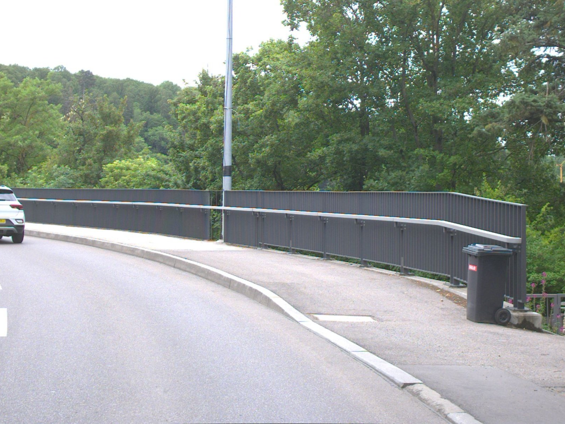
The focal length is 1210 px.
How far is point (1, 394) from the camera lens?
917cm

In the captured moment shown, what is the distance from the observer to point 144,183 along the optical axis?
40.1 m

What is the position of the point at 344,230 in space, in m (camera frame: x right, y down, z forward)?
(1.17, 0.35, 22.68)

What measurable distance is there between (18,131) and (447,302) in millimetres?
50954

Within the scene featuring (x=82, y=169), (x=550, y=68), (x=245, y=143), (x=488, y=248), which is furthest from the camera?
(x=82, y=169)

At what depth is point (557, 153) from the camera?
30.5 metres

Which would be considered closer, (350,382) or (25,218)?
(350,382)

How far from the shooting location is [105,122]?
49796 millimetres

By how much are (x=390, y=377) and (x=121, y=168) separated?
1433 inches

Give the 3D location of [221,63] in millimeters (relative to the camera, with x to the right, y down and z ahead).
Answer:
(-2055, -4953, 40633)

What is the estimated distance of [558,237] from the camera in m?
27.1

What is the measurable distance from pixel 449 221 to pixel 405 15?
43.6 ft

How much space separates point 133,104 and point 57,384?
40.0 metres

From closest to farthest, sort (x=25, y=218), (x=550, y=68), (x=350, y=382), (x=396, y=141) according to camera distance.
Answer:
(x=350, y=382), (x=550, y=68), (x=396, y=141), (x=25, y=218)

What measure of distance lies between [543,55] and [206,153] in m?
16.3

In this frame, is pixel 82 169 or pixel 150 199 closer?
pixel 150 199

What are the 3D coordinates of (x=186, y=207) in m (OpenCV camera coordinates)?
(-2.66, -0.14, 33.52)

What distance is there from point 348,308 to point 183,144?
25332mm

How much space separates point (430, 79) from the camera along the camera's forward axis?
3281cm

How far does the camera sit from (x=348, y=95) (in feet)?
102

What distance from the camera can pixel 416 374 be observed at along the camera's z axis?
10.0 metres

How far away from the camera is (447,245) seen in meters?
17.6

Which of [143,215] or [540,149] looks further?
[143,215]
